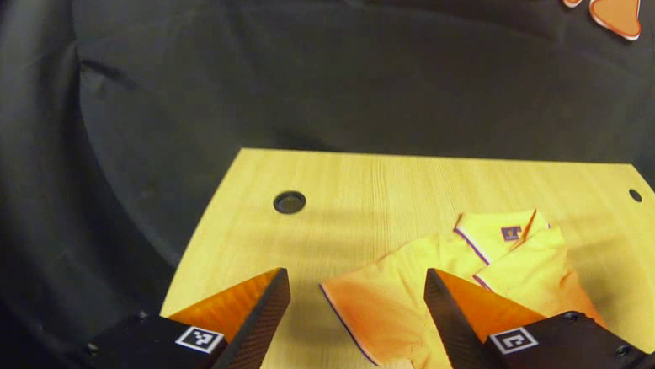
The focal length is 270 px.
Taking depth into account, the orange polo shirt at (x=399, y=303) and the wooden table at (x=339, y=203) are 21.0 centimeters apart.
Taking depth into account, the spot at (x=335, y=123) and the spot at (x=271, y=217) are 22.5 centimeters apart.
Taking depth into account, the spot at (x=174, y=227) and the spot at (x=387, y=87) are 67.2 centimeters apart.
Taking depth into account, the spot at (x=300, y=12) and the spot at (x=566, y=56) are 45.2 centimeters apart.
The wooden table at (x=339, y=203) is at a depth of 44.7 centimeters.
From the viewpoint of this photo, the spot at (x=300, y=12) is 31.9 centimeters away.
